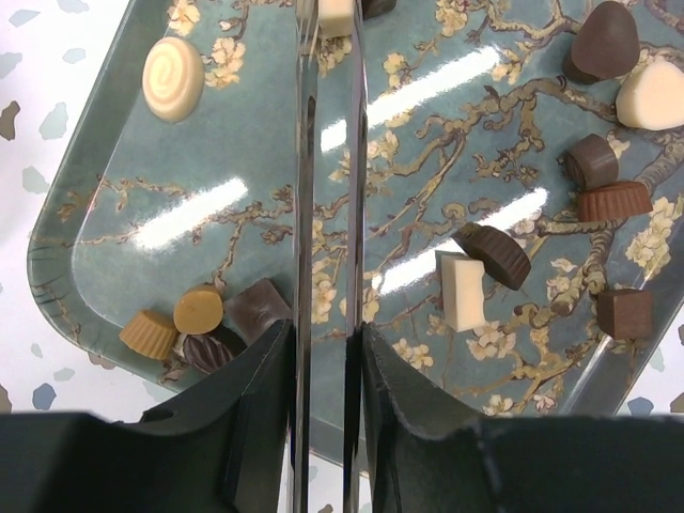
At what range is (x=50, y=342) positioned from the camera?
0.22 metres

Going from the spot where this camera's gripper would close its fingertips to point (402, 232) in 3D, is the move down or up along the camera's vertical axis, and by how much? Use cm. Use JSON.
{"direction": "up", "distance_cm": 3.9}

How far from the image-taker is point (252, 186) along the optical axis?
0.692 ft

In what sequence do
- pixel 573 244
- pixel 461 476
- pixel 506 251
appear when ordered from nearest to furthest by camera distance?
pixel 461 476 < pixel 506 251 < pixel 573 244

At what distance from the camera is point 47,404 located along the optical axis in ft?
0.75

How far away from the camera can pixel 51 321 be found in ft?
0.66

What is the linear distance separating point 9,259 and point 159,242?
0.08 metres

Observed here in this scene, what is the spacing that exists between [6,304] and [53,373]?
44 millimetres

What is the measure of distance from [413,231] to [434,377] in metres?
0.08

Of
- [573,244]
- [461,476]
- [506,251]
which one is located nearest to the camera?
[461,476]

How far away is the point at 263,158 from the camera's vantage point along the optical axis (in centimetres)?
20.9

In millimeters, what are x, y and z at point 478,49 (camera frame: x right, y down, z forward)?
(64, -104, 205)

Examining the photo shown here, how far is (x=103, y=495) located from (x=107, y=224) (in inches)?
8.15

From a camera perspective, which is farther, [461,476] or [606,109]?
[606,109]

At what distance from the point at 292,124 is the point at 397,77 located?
0.06 meters

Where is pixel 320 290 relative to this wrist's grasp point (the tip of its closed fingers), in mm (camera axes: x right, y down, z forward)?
(-7, -9, 71)

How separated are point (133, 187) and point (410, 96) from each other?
0.15 m

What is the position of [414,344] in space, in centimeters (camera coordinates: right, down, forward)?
(3.5, 4.6, 22.5)

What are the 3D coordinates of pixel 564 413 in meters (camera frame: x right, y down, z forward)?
(0.123, 0.087, 0.235)

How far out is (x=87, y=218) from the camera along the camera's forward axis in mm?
212

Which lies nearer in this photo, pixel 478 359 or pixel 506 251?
pixel 506 251

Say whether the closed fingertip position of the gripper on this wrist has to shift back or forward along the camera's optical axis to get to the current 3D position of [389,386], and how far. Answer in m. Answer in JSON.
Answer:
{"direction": "back", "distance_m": 0.061}

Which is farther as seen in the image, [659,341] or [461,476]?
[659,341]

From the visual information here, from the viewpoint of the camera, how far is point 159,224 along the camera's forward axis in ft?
0.70

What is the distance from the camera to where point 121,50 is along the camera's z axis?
0.19 m

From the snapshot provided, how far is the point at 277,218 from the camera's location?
0.700ft

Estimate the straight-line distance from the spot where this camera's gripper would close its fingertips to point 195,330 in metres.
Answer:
0.09
